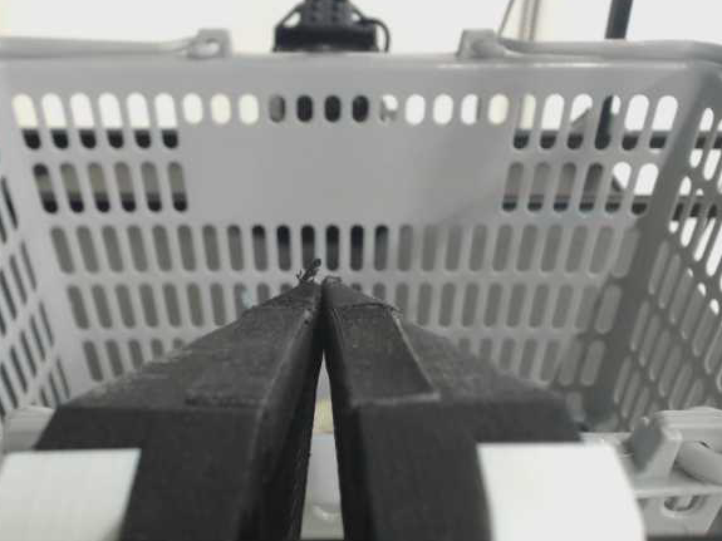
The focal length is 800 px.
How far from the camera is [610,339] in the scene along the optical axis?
55.3cm

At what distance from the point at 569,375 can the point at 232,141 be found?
0.296m

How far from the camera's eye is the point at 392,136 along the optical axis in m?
0.447

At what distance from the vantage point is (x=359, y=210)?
0.477m

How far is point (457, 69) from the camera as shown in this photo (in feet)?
1.345

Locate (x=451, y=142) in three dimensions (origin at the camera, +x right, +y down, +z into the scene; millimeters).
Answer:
(51, -72, 452)

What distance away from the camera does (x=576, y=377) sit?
57.5 centimetres

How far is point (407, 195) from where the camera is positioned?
473mm

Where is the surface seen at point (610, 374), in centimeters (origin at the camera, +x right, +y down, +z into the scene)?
(17.4, 7.3, 56.1)

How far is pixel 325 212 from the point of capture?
476 mm

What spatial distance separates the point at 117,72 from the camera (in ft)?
1.332

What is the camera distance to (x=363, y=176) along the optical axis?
1.517 feet

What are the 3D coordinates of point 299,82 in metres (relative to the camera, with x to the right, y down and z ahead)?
(-0.032, -0.098, 0.413)
